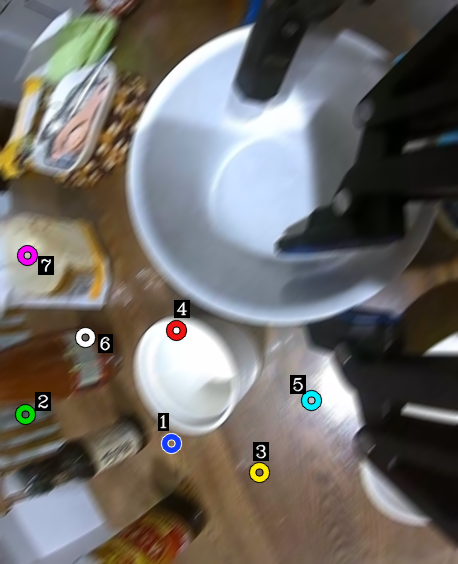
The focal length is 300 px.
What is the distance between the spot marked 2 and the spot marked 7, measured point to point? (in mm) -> 1026
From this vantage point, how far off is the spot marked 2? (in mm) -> 856
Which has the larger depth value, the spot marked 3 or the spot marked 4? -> spot marked 3
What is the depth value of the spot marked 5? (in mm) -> 205
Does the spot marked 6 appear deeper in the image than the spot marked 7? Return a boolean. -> true
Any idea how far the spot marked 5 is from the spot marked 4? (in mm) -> 114
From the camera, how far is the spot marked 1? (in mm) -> 269
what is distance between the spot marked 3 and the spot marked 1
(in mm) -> 97
